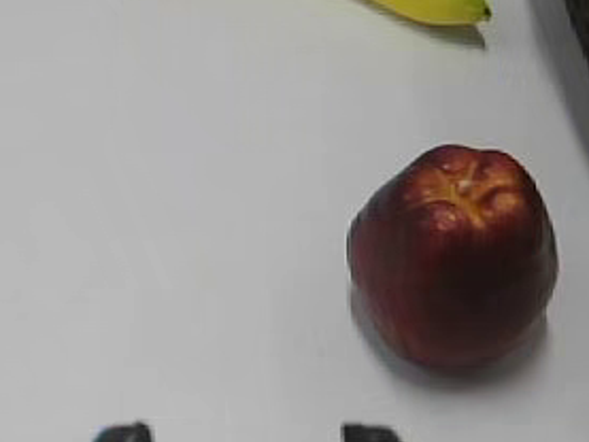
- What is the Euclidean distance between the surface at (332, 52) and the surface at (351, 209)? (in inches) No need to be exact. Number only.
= 4
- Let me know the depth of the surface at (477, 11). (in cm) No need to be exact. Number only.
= 48
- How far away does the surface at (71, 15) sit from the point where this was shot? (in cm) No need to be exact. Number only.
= 51
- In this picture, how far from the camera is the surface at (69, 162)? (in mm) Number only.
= 445
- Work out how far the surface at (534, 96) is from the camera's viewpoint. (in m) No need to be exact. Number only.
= 0.47
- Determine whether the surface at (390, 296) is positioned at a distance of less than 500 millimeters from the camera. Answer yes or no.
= Yes.
